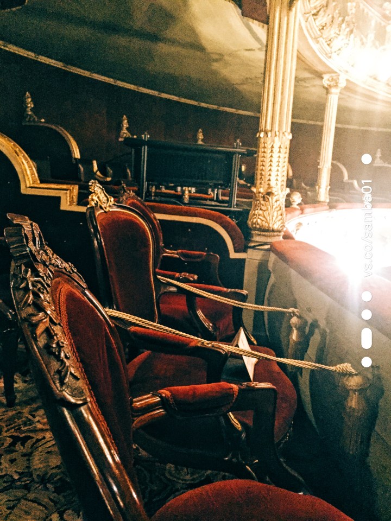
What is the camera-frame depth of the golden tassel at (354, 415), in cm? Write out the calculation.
Edges: (356, 374), (355, 456)
Actual span parallel to the image plane ≈ 28.9 cm
Span in pixels = sqrt((356 - 355)^2 + (456 - 374)^2) = 82 px
Focal length ≈ 380 px
Distance from the camera = focal length * actual span / span in pixels = 380 * 28.9 / 82 = 133.9 cm
